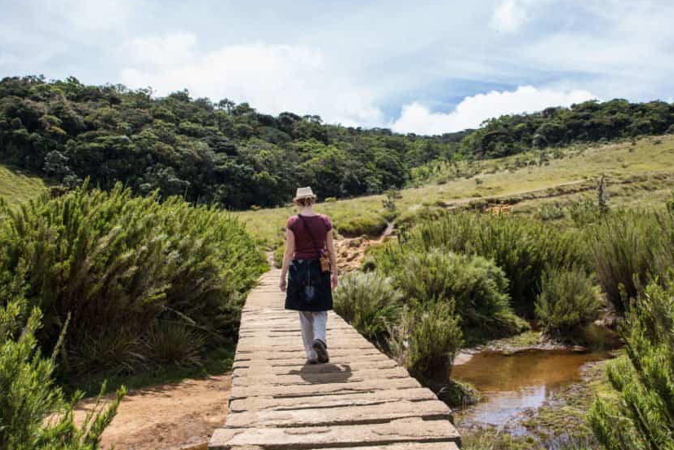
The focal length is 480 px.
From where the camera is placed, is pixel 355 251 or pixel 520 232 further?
pixel 355 251

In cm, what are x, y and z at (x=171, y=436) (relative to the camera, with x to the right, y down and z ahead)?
(-164, 210, 480)

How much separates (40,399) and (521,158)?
7564 centimetres

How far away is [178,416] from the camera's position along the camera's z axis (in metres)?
5.22

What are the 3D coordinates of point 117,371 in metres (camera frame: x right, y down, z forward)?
(-2.86, 1.91, 6.34)

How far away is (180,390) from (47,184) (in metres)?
56.8

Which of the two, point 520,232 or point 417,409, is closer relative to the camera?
point 417,409

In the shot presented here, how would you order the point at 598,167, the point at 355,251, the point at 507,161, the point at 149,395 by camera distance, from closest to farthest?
1. the point at 149,395
2. the point at 355,251
3. the point at 598,167
4. the point at 507,161

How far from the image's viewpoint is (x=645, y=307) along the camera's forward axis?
3.63m

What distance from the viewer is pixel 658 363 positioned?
6.20 feet

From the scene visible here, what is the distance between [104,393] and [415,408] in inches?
167

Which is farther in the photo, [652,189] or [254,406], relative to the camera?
[652,189]

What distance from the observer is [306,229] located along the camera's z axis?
4.84 m

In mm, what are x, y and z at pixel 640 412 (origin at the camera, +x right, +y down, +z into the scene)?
(1326, 815, 2050)

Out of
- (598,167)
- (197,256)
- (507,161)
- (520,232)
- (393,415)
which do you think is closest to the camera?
(393,415)

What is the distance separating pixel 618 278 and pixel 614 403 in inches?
227

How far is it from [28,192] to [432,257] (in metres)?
51.1

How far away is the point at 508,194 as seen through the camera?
1541 inches

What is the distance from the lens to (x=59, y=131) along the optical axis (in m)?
57.4

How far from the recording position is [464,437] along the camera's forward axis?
15.2 feet

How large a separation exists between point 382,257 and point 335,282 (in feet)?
23.6

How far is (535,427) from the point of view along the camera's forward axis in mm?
4924

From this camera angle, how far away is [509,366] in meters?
7.34
